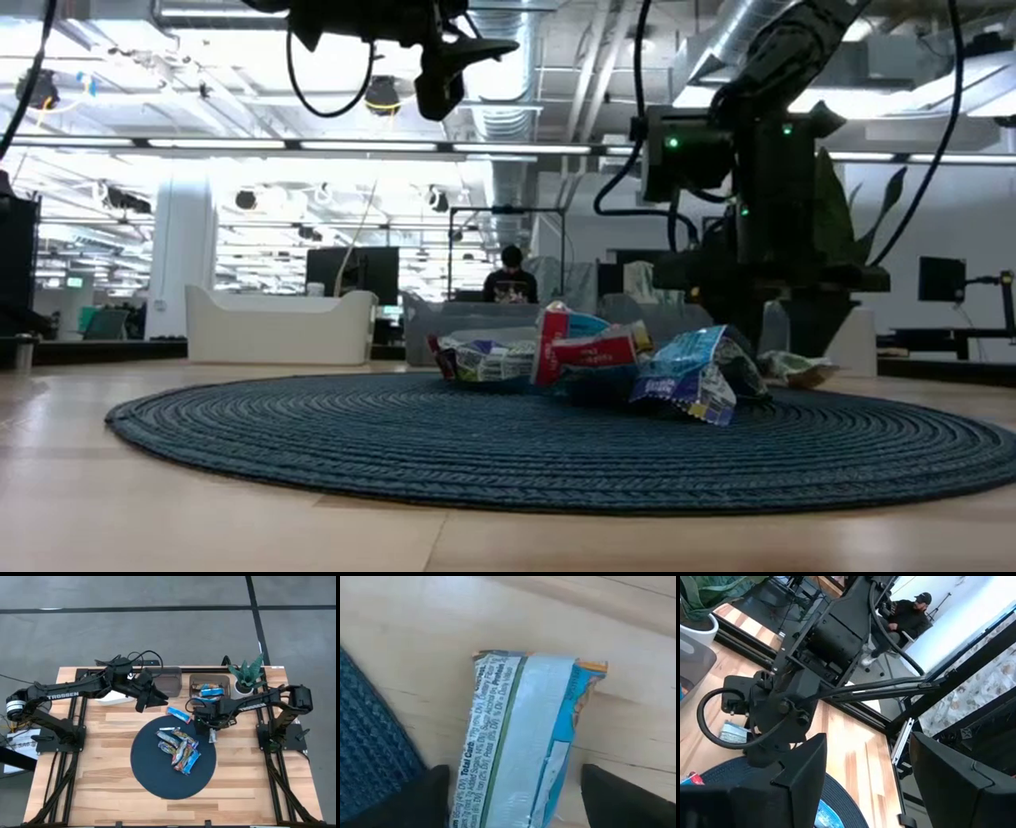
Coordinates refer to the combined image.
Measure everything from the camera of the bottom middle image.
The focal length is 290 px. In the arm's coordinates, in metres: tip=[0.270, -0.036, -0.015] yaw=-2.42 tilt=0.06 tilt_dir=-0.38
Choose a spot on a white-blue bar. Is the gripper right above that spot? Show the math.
White-blue bar: at (518, 761)
Going straight down, the gripper lands at: (514, 776)
Error right in the image ≈ 0.000 m
Error up in the image ≈ 0.015 m
Image right, in the arm's axes = (cos(yaw), sin(yaw)) = (cos(-2.42), sin(-2.42)) = (-0.751, -0.661)
Image up, in the arm's axes = (-sin(yaw), cos(yaw)) = (0.661, -0.751)
Move = error right × image right + error up × image up = 0.000 × (-0.751, -0.661) + 0.015 × (0.661, -0.751) = (0.010, -0.011) m
Goal = tip + move = (0.270, -0.036) + (0.010, -0.011) = (0.280, -0.047) m
Distance to move = √(0.010² + (-0.011)²) = 0.015 m
Lined up (within 0.02 m)? 0.015 < 0.02, so yes
